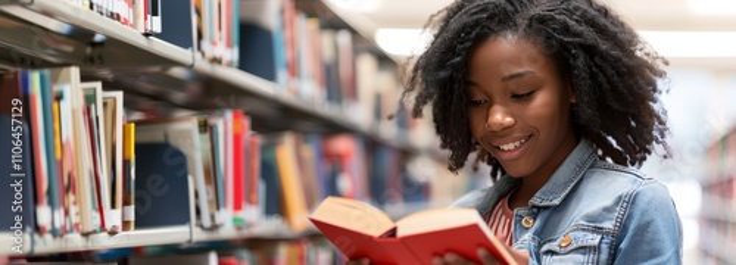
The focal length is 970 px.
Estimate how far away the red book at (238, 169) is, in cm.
233.6
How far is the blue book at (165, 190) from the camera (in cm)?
202.5
